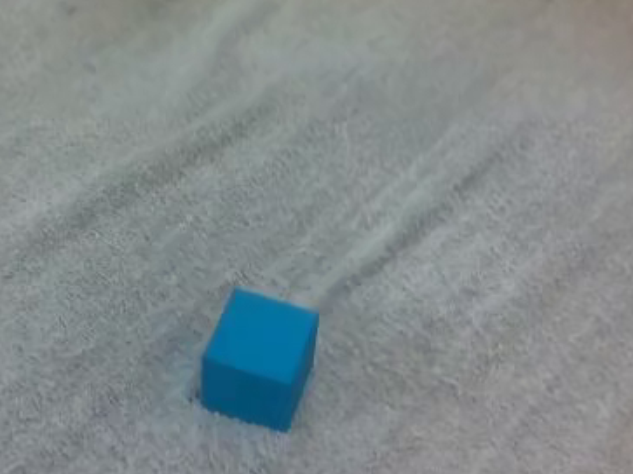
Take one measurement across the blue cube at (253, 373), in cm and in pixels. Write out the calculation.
Real size ≈ 5.0 cm
Endpoints: (239, 417), (278, 300)
Size in the image = √((278 − 239)² + (417 − 300)²) = 123 px
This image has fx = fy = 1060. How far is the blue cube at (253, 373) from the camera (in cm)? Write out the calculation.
Depth = focal length × real size ÷ size in the image = 1060 × 5.0 ÷ 123 = 43.1 cm
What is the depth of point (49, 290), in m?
0.469
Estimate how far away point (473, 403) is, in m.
0.440
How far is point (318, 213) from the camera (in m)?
0.500
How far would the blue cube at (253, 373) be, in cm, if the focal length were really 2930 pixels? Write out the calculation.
Depth = focal length × real size ÷ size in the image = 2930 × 5.0 ÷ 123 = 119.1 cm
